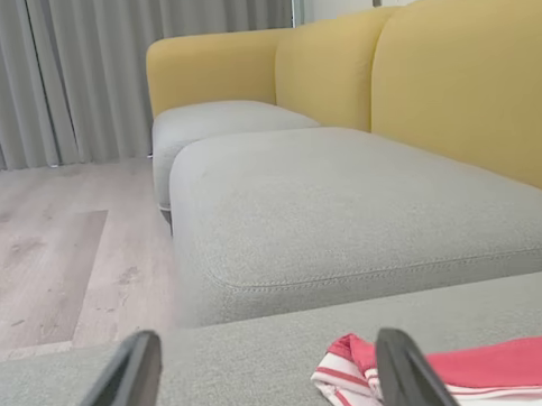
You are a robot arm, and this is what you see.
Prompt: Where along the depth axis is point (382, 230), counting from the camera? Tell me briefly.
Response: The distance between the lens and point (382, 230) is 66.1cm.

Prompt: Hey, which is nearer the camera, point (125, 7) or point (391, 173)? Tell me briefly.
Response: Measured from the camera, the closer of point (125, 7) and point (391, 173) is point (391, 173).

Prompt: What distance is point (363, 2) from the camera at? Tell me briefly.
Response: From the viewpoint of this photo, point (363, 2) is 246.9cm away.

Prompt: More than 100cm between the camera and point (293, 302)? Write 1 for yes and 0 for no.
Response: 0

